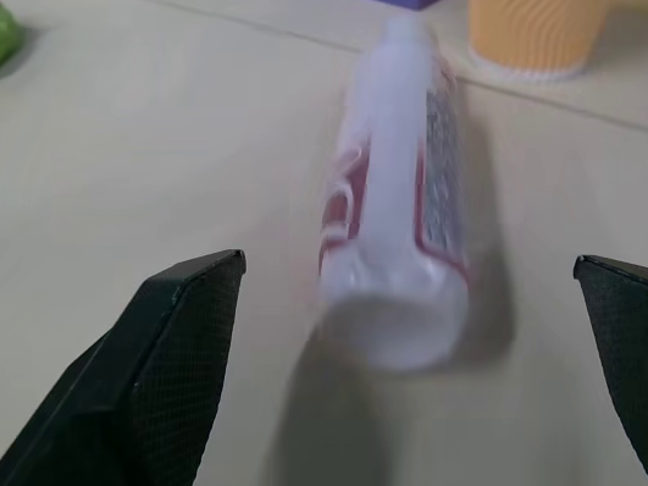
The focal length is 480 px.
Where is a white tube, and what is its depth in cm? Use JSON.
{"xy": [399, 213], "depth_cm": 11.1}
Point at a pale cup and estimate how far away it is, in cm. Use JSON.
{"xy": [541, 4], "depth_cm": 20.3}
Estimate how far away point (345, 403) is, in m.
0.110
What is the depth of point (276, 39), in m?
0.257
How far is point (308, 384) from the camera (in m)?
0.113
